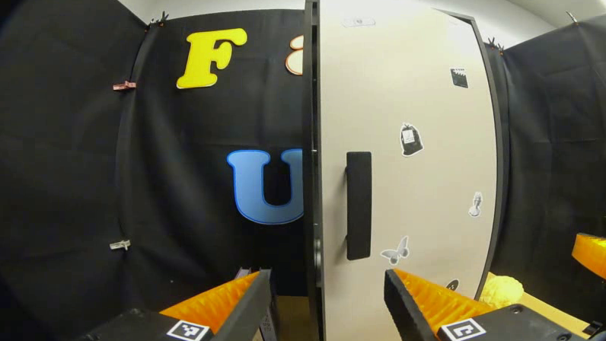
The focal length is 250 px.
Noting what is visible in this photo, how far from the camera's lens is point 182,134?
2.773 feet

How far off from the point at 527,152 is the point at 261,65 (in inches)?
49.47

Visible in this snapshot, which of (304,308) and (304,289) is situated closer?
(304,308)

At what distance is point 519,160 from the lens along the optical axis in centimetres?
78.6

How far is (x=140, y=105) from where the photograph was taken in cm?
82.0

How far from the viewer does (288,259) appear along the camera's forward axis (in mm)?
864

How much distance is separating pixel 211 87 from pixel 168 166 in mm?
379

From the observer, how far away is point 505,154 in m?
0.813

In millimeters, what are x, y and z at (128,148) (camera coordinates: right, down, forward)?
(-715, -91, 803)

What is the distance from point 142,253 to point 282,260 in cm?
61.5

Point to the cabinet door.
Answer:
[407, 178]

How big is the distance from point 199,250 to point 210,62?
84.5 centimetres

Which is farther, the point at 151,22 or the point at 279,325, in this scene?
the point at 151,22

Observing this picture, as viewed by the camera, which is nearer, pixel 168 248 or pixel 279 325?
pixel 279 325

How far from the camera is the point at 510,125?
2.613 feet

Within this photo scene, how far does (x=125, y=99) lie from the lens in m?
0.792

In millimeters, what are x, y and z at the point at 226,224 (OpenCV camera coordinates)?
(-287, 228, 859)

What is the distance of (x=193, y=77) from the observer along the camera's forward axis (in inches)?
33.03
